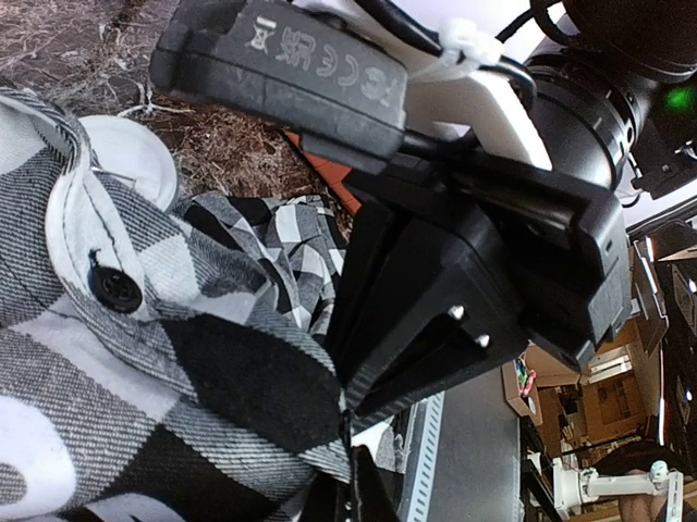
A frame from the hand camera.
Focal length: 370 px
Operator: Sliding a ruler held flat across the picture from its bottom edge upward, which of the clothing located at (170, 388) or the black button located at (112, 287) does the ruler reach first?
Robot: The clothing.
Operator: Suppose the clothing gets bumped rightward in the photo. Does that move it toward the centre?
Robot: Yes.
